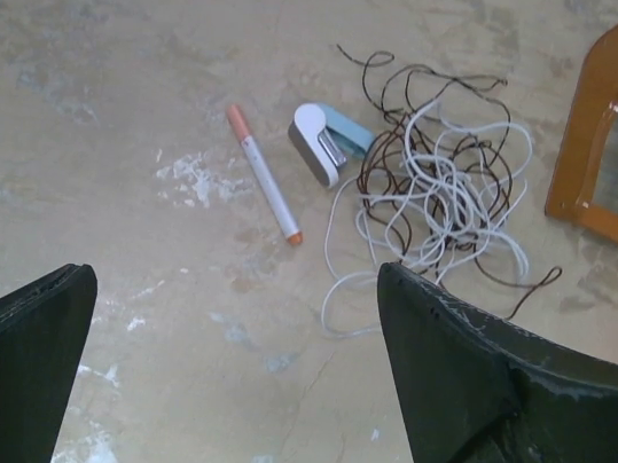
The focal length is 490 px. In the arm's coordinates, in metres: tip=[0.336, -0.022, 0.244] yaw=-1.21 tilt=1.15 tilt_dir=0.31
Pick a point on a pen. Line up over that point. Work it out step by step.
Pen: at (236, 119)
Where the gripper would land: (212, 321)
Error right in the image ≈ 0.015 m
Error up in the image ≈ 0.158 m
Image right, in the arm's axes = (cos(yaw), sin(yaw)) = (cos(-1.21), sin(-1.21)) = (0.353, -0.936)
Image up, in the arm's axes = (-sin(yaw), cos(yaw)) = (0.936, 0.353)
Move = error right × image right + error up × image up = 0.015 × (0.353, -0.936) + 0.158 × (0.936, 0.353) = (0.153, 0.042) m
New position = tip + move = (0.336, -0.022) + (0.153, 0.042) = (0.489, 0.020) m
Length of the move = √(0.153² + 0.042²) = 0.159 m
Lined up before the move (within 0.02 m)? 0.159 ≥ 0.02, so no
